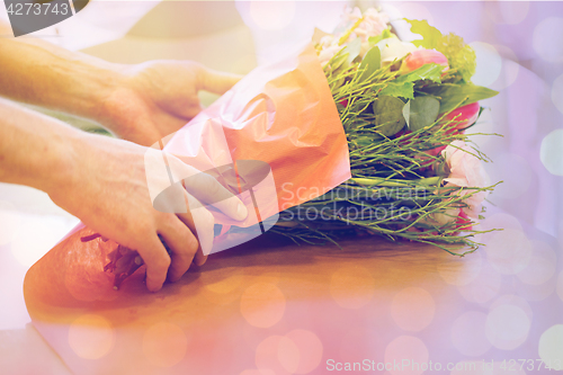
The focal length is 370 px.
Q1. What's the camera's distance to the orange wrapping paper at (216, 141)?
A1. approx. 11.8 in

